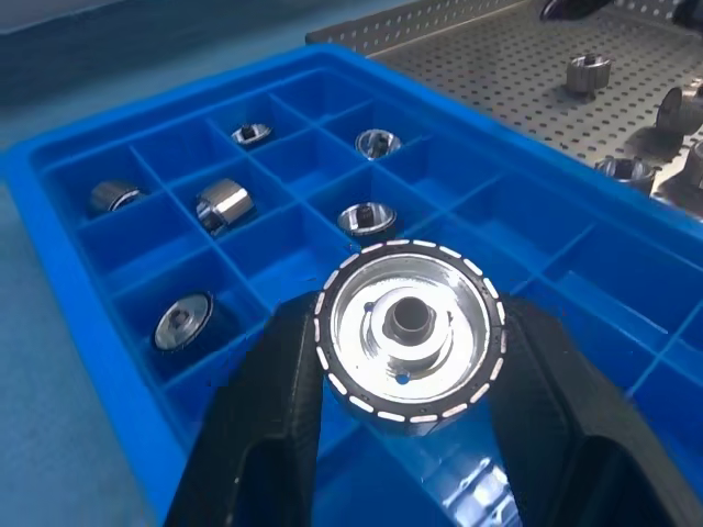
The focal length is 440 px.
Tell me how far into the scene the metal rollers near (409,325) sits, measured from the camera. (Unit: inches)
~3.4 in.

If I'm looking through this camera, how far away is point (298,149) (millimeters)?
~284 mm.

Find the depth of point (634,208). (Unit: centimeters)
~19.7 cm.

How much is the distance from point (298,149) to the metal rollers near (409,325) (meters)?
~0.222 m.

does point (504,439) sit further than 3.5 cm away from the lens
Yep.

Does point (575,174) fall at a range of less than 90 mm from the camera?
Nope.

